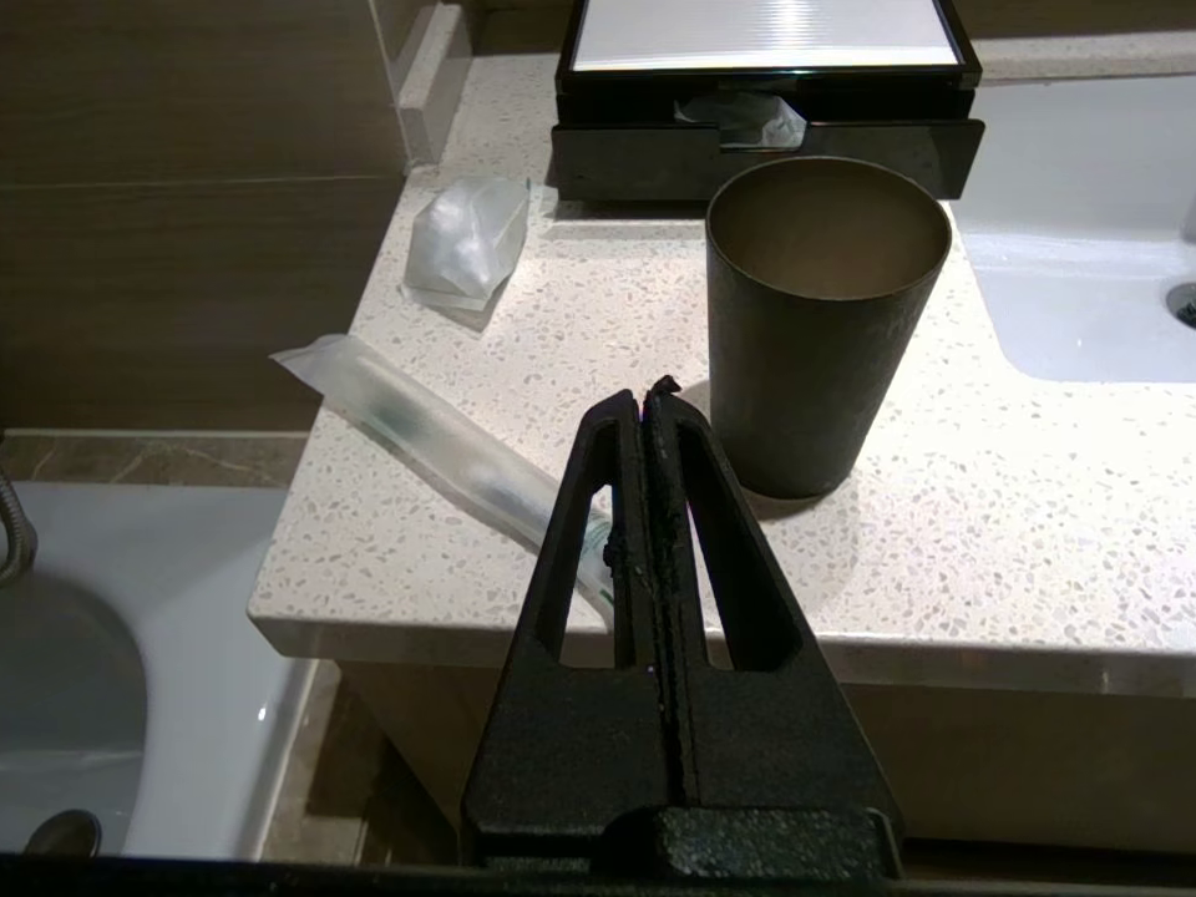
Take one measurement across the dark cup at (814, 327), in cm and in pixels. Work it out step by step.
True span ≈ 6.8 cm
Edge pixels: (708, 281), (897, 364)
Span in the image = √((897 - 708)² + (364 - 281)²) = 206 px
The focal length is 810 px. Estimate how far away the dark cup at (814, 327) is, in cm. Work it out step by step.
Distance = focal length × true span / span in the image = 810 × 6.8 / 206 = 26.7 cm
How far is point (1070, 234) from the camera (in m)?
0.614
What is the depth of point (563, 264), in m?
0.430
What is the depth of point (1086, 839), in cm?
51.8
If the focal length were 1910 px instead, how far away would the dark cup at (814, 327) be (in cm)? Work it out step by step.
Distance = focal length × true span / span in the image = 1910 × 6.8 / 206 = 63.0 cm
